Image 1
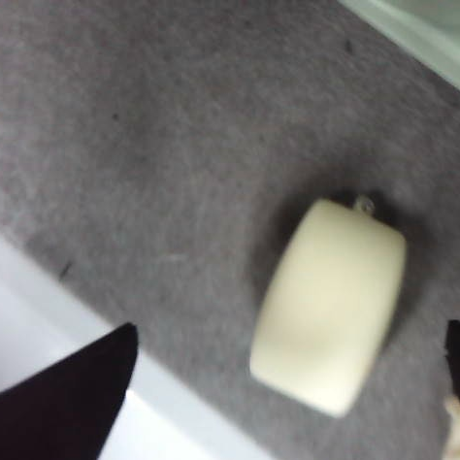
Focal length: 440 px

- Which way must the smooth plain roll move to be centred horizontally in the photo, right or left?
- left
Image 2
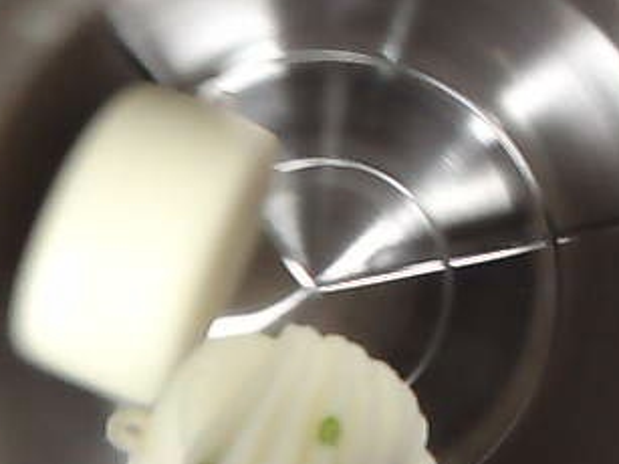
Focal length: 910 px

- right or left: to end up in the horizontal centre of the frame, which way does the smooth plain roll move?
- right
